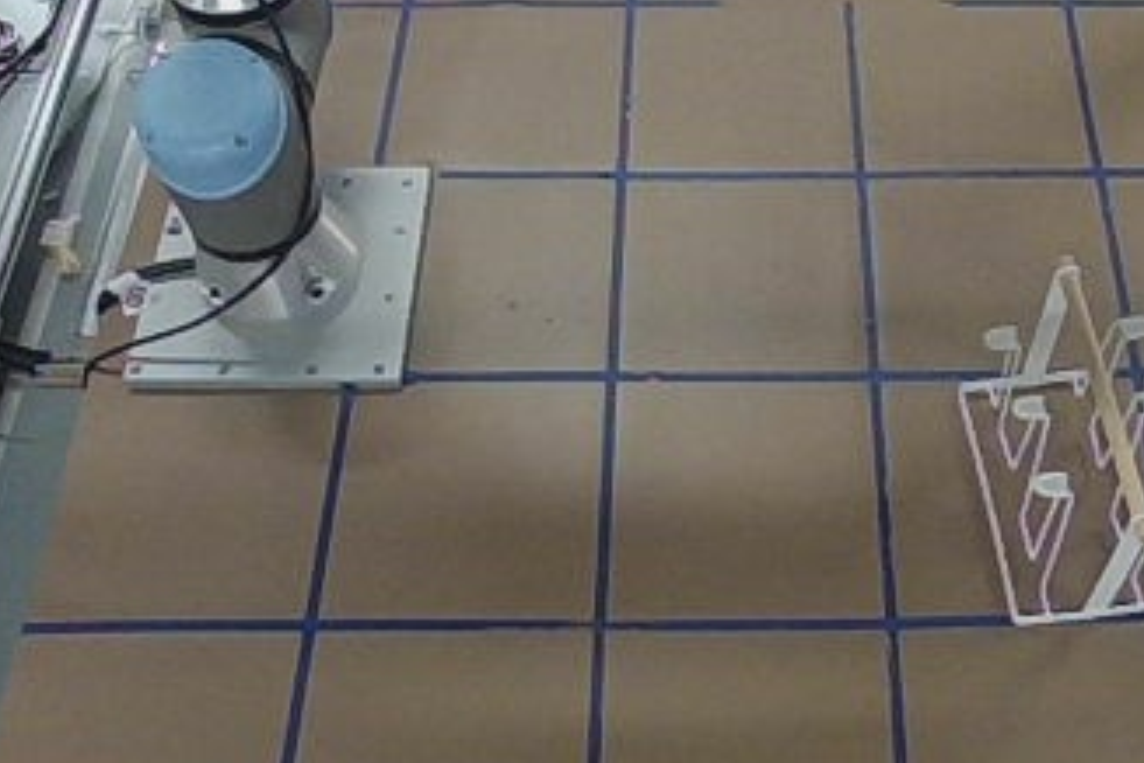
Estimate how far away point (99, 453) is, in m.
1.146
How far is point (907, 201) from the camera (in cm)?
127.7
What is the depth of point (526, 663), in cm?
104.6
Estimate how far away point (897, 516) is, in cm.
110.9
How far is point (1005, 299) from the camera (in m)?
1.219
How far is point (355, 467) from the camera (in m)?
1.133
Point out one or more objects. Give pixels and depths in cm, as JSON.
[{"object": "white wire rack", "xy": [1079, 498], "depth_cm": 111.7}]
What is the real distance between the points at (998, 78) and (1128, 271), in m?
0.271
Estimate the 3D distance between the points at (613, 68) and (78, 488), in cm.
66.8
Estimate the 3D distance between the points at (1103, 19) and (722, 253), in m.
0.517
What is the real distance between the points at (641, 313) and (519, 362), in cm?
12.3
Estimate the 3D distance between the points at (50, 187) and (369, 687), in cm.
163.7
